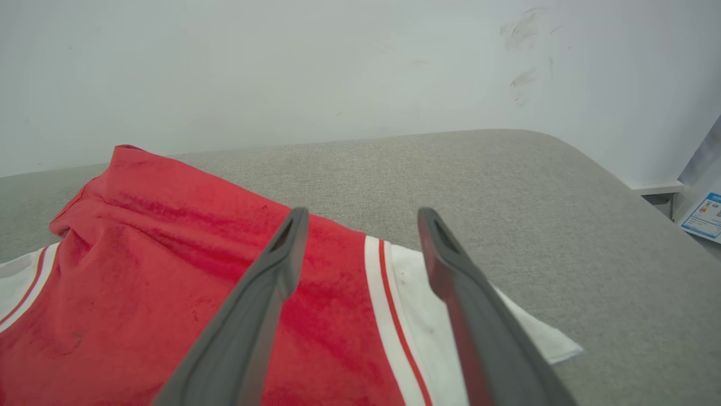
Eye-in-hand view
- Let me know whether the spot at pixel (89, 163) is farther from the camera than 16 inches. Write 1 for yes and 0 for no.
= 1
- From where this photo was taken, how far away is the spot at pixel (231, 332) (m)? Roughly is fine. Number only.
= 0.06
